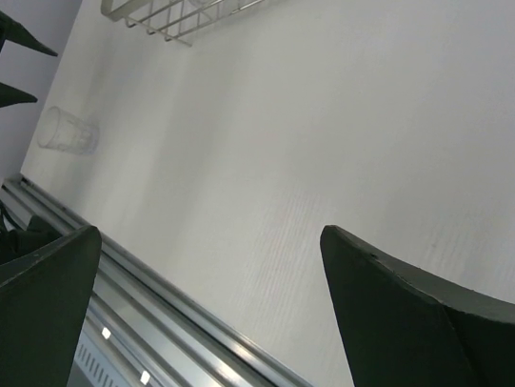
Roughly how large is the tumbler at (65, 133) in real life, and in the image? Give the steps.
Physical span ≈ 8.0 cm
Edge pixels: (45, 125), (96, 147)
Span in the image = √((96 - 45)² + (147 - 125)²) = 56 px
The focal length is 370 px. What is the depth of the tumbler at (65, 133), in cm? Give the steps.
Distance = focal length · physical span / span in the image = 370 · 8.0 / 56 = 52.9 cm
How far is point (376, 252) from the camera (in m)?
0.111
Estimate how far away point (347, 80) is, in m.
0.325
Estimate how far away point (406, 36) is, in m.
0.300
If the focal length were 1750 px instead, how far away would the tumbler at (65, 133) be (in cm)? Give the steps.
Distance = focal length · physical span / span in the image = 1750 · 8.0 / 56 = 250.0 cm
